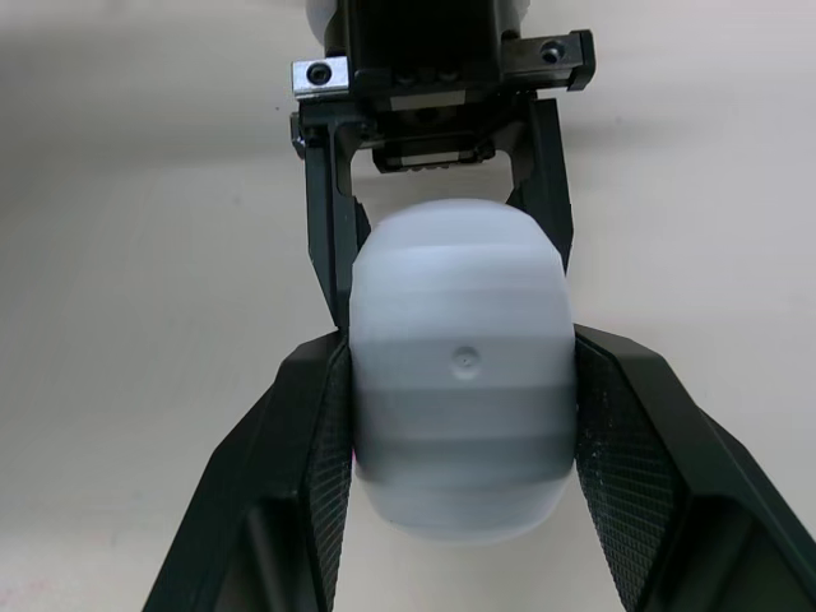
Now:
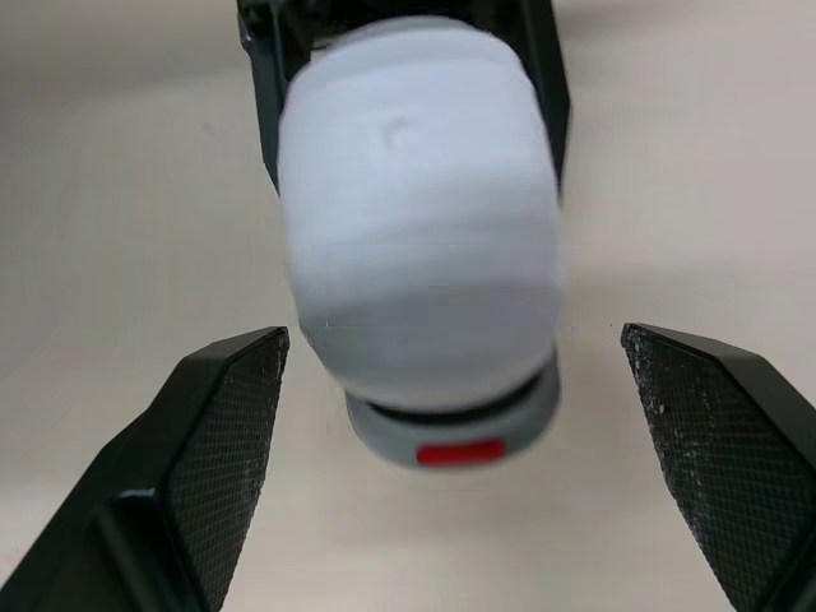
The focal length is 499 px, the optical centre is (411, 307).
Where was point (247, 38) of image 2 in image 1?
[300, 142]
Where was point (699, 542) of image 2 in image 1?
on the gripper
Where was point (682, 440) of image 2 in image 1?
on the gripper
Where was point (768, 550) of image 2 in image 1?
on the gripper
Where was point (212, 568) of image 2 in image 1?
on the gripper
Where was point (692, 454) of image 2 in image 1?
on the gripper
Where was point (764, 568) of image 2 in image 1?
on the gripper
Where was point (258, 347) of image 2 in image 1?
on the gripper
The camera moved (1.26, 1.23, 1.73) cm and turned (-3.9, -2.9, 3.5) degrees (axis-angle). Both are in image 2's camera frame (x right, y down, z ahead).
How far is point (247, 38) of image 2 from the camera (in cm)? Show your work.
In image 1: (300, 142)
Lens distortion: small
Corrected for the turn = (300, 142) rotated by (3.9, 2.9, -3.5) degrees = (313, 112)
Parallax in y = 112 - 38 = 74 px
Pixels from centre = 112 - 307 = -195 px
Depth = (focal length * move down - pixels from centre * move ahead) / parallax = (499 * 1.23 - (-195) * 1.73) / 74 = (613.77 - (-337.35)) / 74 = 951.12 / 74 = 12.9 cm
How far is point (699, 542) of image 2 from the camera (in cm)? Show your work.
In image 1: it moves with the camera, so can't triangulate
Estimated depth ≈ 7.9 cm
